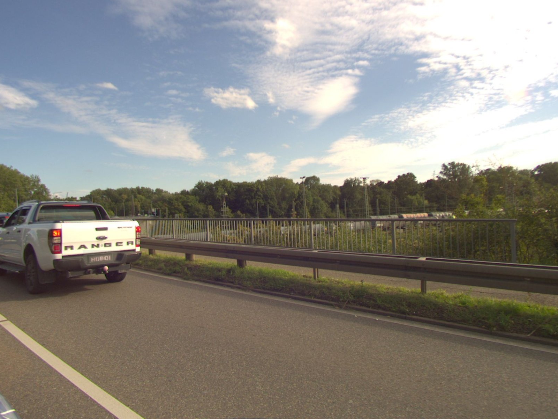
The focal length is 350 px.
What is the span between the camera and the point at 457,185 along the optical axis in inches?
506

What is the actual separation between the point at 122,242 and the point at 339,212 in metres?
43.8

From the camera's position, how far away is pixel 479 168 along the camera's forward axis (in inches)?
505

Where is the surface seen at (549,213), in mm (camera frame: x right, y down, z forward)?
(5421, 69, 7405)

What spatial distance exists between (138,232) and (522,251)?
821cm

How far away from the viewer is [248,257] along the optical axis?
7413mm

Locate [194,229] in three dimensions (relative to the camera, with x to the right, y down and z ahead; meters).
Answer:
(-3.38, 0.79, 13.58)

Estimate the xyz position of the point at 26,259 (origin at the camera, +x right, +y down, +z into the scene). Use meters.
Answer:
(-4.87, 0.94, 6.39)

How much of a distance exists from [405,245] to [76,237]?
7.71 metres

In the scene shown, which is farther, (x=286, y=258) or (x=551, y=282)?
(x=286, y=258)

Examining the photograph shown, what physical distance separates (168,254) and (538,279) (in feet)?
31.5

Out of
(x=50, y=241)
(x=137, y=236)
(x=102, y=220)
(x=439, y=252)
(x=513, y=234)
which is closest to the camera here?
(x=50, y=241)

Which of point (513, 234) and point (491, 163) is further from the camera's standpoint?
point (491, 163)

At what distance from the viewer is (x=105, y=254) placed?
253 inches

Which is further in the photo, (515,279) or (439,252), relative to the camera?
(439,252)

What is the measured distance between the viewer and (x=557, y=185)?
7.37m

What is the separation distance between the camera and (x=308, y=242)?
1023 cm

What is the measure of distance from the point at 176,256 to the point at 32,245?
11.7 ft

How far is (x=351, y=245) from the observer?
10.5 meters

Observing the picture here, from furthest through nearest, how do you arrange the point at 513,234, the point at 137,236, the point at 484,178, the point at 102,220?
the point at 484,178, the point at 513,234, the point at 137,236, the point at 102,220

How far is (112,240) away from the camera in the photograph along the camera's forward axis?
6.56m

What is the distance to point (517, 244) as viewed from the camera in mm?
7807

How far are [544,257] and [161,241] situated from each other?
356 inches
